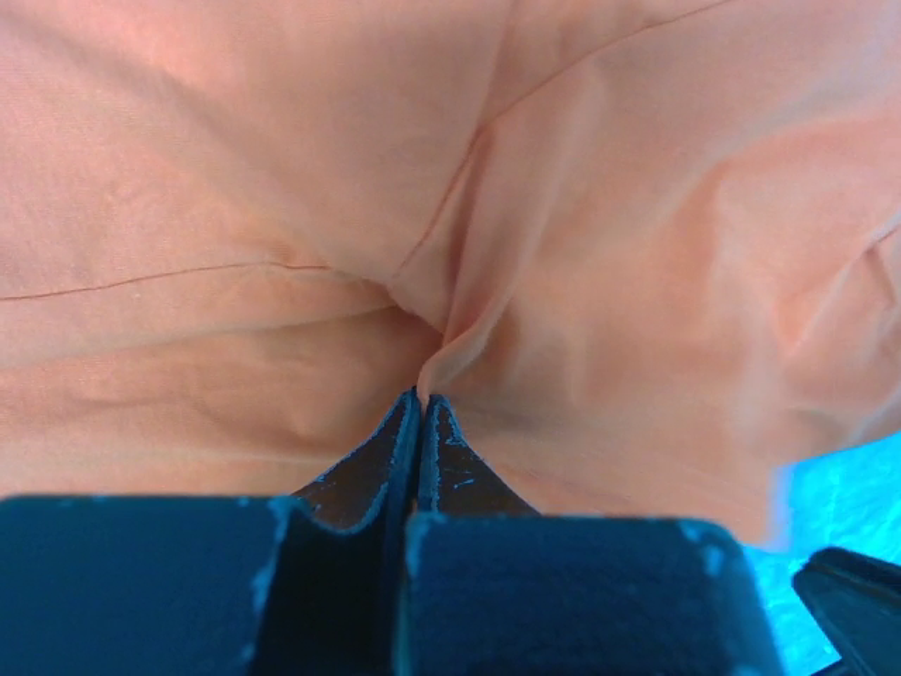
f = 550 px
How far must the end effector move forward until its tips are level with the orange cloth near (599,218), in centimeters? Round it.
Answer:
About 4 cm
gripper has to go left to reach the orange cloth near (599,218)?
Answer:
No
